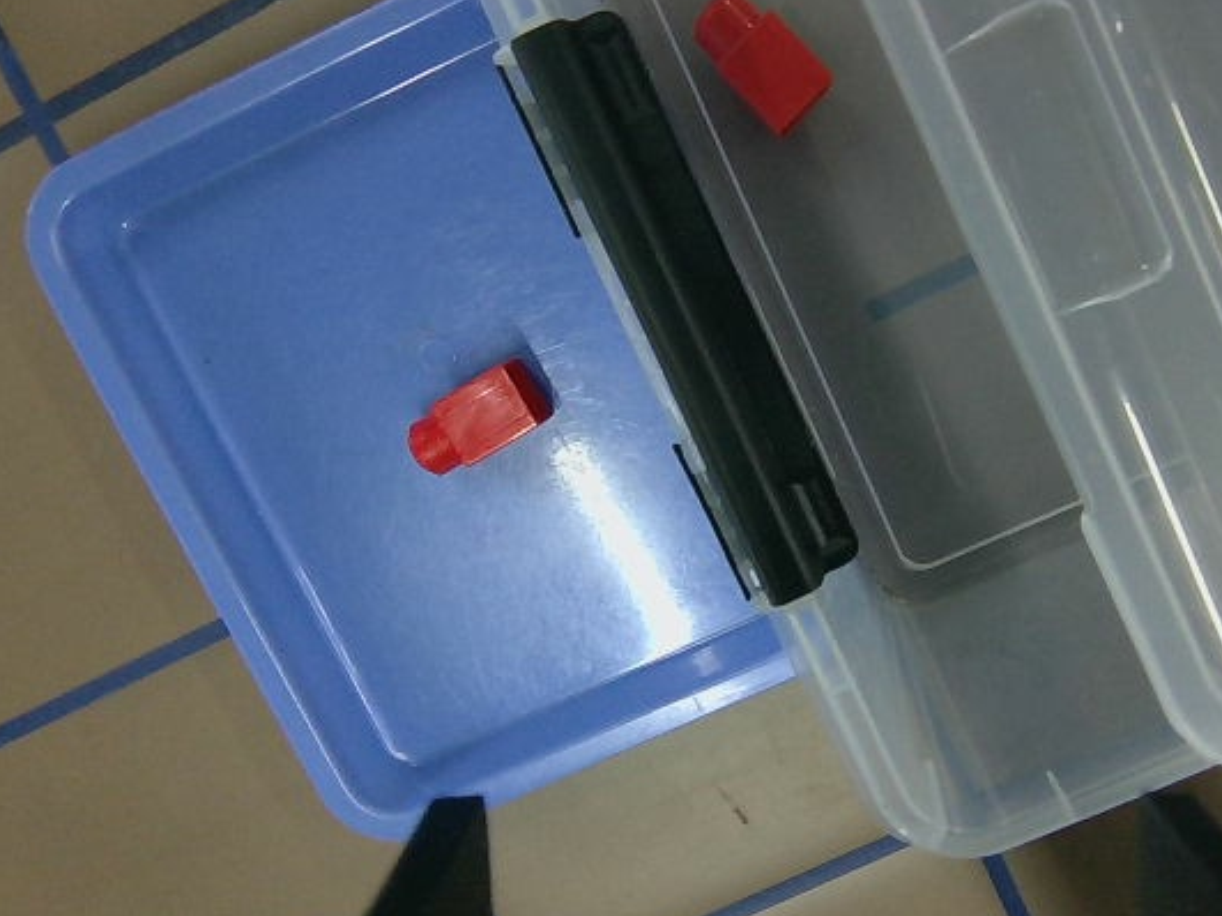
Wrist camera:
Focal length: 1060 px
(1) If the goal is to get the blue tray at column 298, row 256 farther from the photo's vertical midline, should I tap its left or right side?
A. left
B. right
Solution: B. right
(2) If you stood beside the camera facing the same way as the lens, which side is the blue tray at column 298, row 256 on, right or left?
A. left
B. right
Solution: A. left
